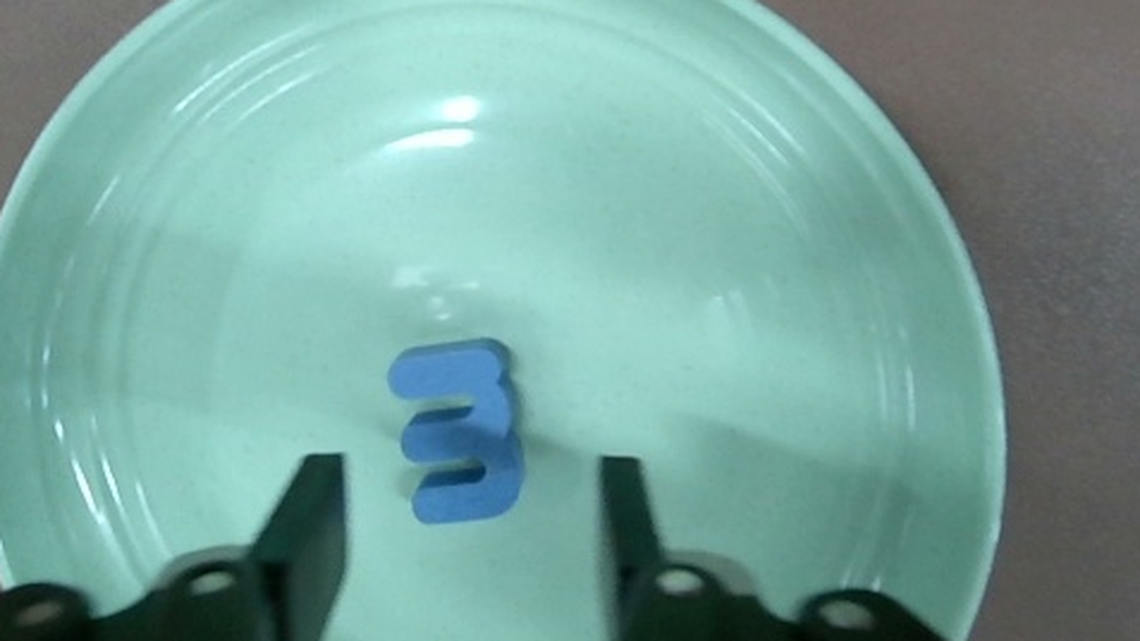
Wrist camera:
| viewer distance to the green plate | 19 cm. |
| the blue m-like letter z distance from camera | 19 cm. |
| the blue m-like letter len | 4 cm. |
